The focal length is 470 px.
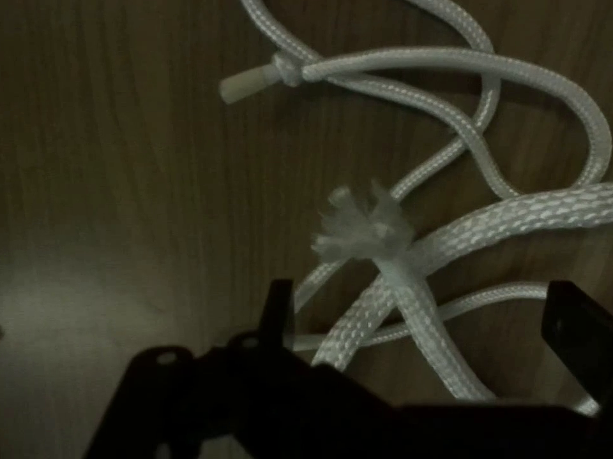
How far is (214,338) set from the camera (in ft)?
0.710

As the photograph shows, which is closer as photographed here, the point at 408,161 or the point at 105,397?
the point at 408,161

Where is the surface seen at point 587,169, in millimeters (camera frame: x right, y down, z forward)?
(104, -22, 167)

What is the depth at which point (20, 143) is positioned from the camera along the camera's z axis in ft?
0.626

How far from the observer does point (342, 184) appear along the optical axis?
18.5 centimetres

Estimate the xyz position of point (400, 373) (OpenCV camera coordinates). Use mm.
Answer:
(44, 67, 214)

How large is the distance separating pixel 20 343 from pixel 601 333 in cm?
23.8

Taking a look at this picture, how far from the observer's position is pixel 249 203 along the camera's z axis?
0.191m

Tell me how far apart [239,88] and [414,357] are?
5.38 inches

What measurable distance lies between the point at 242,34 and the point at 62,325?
0.501ft

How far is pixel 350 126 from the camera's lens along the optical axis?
0.176 m

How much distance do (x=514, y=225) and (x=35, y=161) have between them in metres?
0.187

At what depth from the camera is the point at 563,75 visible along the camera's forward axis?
0.162 meters

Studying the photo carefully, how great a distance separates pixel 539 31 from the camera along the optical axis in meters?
0.159

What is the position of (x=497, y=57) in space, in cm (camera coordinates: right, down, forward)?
(6.4, -5.8, 15.4)

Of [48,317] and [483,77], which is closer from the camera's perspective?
[483,77]

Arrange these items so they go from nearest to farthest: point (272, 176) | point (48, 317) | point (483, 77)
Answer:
point (483, 77) → point (272, 176) → point (48, 317)

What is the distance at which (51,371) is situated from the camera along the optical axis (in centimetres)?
23.1

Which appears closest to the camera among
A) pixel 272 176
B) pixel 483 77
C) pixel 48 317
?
pixel 483 77

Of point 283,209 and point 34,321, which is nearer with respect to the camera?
point 283,209

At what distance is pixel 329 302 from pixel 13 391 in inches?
6.44

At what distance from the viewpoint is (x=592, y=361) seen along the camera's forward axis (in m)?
0.127

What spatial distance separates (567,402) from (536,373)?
0.023 meters
